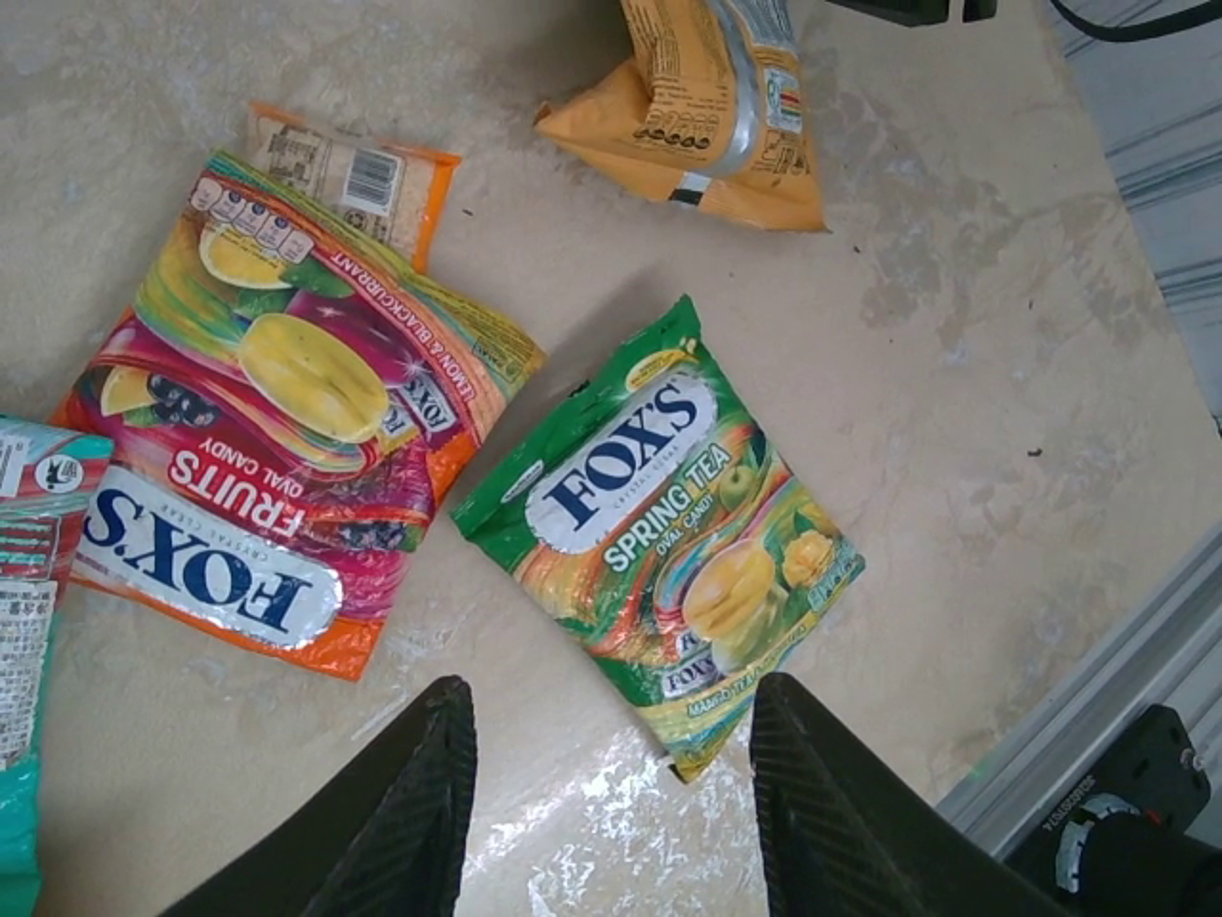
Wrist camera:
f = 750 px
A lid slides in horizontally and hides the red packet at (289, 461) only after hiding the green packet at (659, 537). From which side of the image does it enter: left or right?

right

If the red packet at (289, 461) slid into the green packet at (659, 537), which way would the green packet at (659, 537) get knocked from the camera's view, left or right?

right

